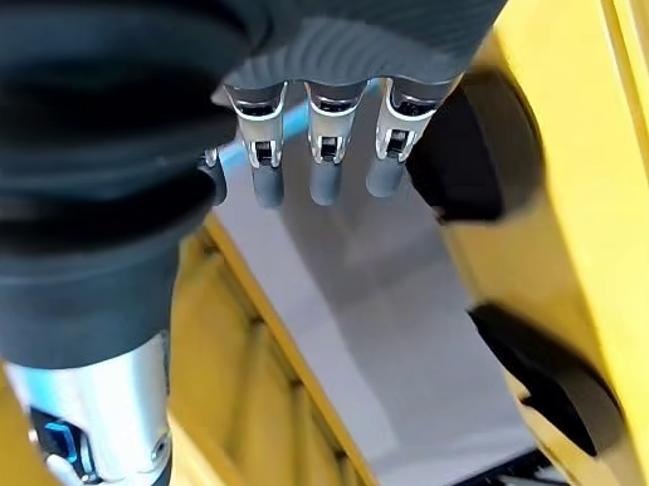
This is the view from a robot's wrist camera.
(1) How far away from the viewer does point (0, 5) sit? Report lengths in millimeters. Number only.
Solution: 37
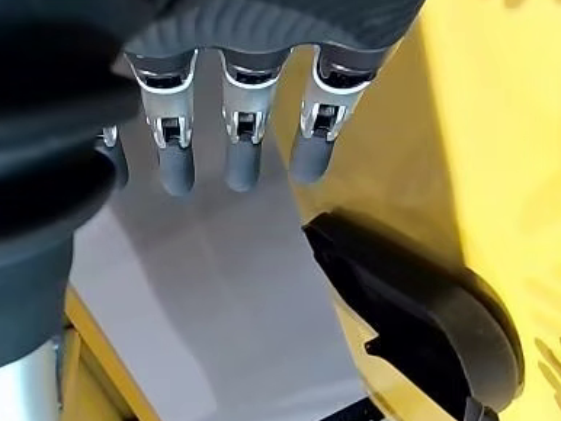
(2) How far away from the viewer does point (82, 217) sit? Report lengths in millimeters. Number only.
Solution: 57
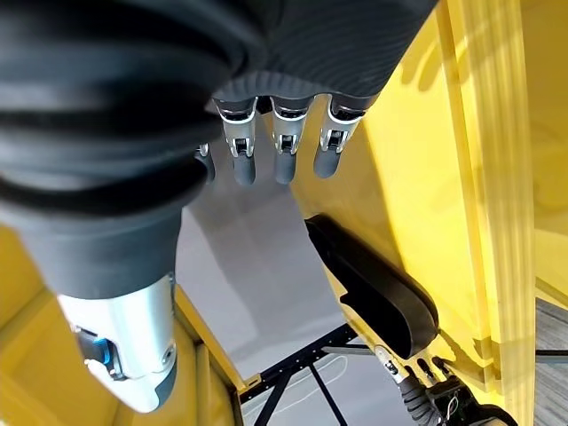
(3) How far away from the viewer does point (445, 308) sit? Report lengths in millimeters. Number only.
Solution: 329
